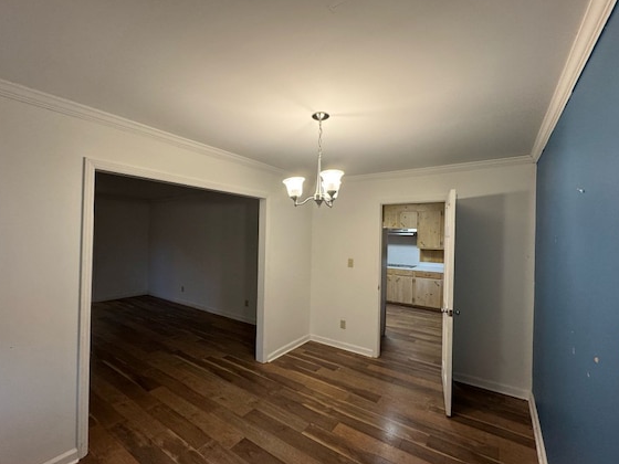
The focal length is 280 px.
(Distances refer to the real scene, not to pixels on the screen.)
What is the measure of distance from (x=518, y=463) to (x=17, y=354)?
11.0 ft

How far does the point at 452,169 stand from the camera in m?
3.22

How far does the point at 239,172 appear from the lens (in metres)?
2.98

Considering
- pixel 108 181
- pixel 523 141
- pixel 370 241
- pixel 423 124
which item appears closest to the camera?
pixel 423 124

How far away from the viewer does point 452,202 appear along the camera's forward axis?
8.33 ft

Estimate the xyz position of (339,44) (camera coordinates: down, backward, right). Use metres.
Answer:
(-0.81, -1.22, 0.13)

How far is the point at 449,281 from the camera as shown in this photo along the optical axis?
2662 mm

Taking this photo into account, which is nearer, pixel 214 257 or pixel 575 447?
pixel 575 447

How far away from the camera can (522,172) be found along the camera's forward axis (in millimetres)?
2913

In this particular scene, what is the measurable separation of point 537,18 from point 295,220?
117 inches

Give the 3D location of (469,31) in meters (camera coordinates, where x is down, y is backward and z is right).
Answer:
(-0.80, -1.16, 0.63)

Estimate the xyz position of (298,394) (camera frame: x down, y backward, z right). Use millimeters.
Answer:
(1600, -2707, -114)

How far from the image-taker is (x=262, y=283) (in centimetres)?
334

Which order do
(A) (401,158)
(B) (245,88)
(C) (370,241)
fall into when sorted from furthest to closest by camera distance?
(C) (370,241) → (A) (401,158) → (B) (245,88)

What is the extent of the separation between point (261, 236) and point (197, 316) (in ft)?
9.19

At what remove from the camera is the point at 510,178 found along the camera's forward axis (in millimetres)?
2962

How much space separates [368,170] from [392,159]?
0.52m

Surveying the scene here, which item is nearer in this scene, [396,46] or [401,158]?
[396,46]

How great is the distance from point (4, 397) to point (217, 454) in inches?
52.8

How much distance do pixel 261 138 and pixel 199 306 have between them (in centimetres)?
442

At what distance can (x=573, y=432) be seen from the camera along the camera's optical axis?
4.49ft

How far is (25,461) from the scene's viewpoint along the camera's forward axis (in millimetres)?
1574
